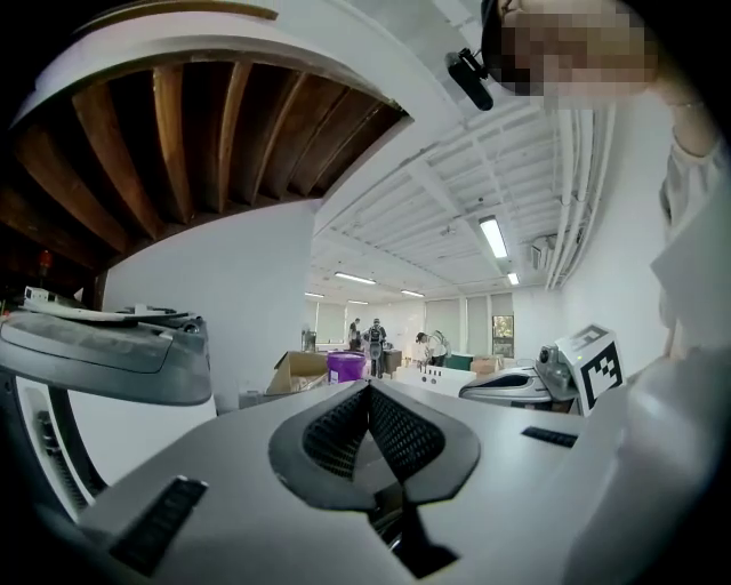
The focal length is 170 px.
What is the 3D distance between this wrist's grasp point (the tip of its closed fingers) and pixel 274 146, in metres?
1.425

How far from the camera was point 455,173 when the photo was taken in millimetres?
1409

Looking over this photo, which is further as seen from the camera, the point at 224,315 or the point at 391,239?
the point at 391,239

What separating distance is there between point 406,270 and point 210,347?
3.645m

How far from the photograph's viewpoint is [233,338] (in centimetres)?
113.9

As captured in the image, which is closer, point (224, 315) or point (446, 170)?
point (224, 315)

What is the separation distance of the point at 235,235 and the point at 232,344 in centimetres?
88.8

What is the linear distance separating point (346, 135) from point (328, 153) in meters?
0.219

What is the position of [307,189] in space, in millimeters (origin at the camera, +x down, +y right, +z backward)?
(-1023, -576, -1476)

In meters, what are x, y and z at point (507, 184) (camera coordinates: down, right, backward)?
(-1.168, 1.509, -1.337)

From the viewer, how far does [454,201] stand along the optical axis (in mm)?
1688

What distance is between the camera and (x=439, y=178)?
1.481m

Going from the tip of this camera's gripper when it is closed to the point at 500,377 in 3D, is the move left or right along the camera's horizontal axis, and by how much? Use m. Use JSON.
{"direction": "right", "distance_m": 0.177}

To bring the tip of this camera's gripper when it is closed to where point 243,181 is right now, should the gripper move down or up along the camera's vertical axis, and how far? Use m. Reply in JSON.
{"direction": "up", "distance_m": 0.879}

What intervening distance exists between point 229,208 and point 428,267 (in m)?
3.876

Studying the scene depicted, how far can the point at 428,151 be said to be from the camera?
39.39 inches

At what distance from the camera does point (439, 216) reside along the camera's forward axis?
2.123 meters

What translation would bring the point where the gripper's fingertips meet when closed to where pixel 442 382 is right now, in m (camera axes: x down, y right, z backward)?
(1.549, 1.357, -2.624)

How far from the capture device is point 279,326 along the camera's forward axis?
1.420m

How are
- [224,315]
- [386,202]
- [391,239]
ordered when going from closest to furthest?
[224,315] → [386,202] → [391,239]

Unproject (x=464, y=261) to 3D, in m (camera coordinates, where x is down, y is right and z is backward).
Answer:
(-0.691, 2.083, -3.335)

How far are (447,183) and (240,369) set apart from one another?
2672 mm

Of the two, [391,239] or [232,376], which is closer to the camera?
[232,376]

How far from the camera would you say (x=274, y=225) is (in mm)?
1422

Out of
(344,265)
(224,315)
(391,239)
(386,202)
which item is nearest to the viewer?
(224,315)

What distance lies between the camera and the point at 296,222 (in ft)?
5.199

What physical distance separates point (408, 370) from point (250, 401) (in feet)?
10.384
